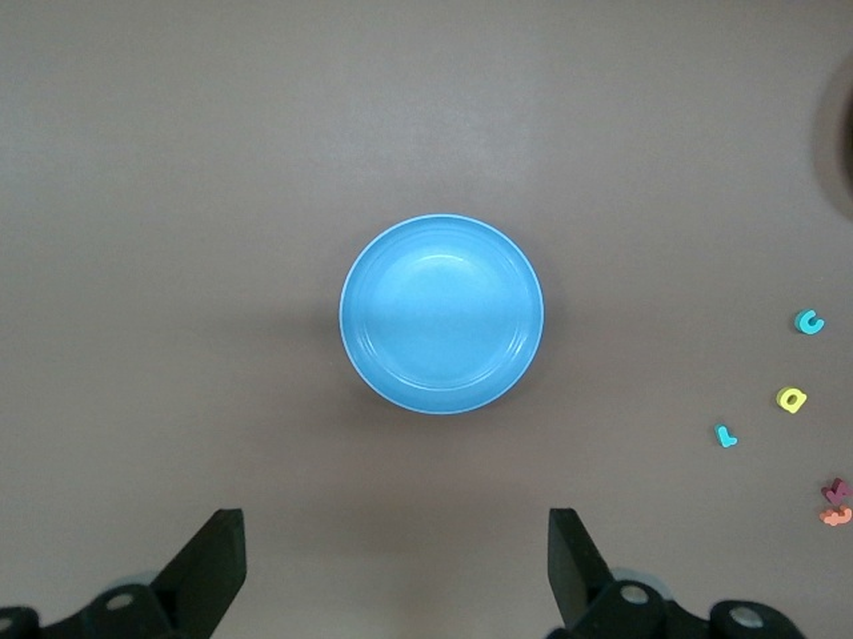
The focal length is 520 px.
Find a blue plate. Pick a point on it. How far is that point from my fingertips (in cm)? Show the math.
Where the fingertips would meet: pixel (398, 520), depth ~ 16.4 cm
Blue plate: pixel (443, 312), depth ~ 52.0 cm
Forward = object depth - fingertip depth = 52.0 - 16.4 = 35.6 cm
Right of the fingertips ~ 2.3 cm
Down from the fingertips ~ -7.5 cm
Straight-line distance = sqrt(forward**2 + right**2 + down**2) = sqrt(35.6**2 + 2.3**2 + (-7.5)**2) = 36.5 cm
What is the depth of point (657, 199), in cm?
50.5
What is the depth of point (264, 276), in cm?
51.4
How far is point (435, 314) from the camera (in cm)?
52.0
